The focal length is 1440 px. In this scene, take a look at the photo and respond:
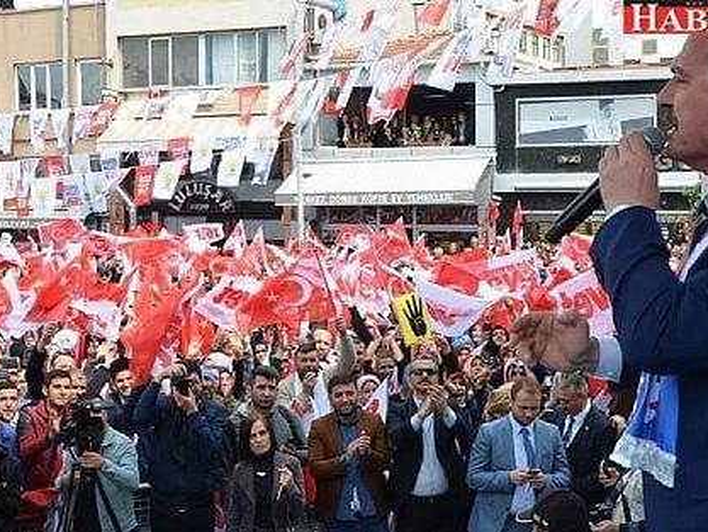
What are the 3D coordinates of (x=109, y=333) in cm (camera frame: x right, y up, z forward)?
(-236, -65, 1376)

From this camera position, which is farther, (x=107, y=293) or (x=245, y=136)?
(x=245, y=136)

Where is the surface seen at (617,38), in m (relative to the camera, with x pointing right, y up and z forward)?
(7.24, 6.27, 39.80)

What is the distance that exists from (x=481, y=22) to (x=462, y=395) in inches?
736

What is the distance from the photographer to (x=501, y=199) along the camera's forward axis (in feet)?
117

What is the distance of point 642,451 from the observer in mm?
2468

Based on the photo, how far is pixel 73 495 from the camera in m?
8.63

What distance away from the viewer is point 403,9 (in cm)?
3609

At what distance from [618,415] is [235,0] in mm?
31289

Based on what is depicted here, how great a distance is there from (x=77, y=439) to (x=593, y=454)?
10.6 ft

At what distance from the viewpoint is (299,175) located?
30.6 m

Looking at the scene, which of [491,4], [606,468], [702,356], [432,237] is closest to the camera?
[702,356]

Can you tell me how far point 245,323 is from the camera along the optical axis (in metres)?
13.3

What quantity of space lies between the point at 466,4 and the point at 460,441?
22.4m

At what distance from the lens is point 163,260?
19.7 m

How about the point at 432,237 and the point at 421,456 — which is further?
the point at 432,237

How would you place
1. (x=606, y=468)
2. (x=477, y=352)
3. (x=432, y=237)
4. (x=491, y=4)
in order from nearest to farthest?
(x=606, y=468) → (x=477, y=352) → (x=491, y=4) → (x=432, y=237)

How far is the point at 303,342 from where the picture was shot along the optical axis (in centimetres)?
1182

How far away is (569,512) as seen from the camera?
5.72m

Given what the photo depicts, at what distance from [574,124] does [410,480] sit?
27.1m

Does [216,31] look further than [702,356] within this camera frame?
Yes

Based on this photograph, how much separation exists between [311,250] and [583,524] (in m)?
8.12

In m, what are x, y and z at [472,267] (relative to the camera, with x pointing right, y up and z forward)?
(1.21, -0.02, 14.65)
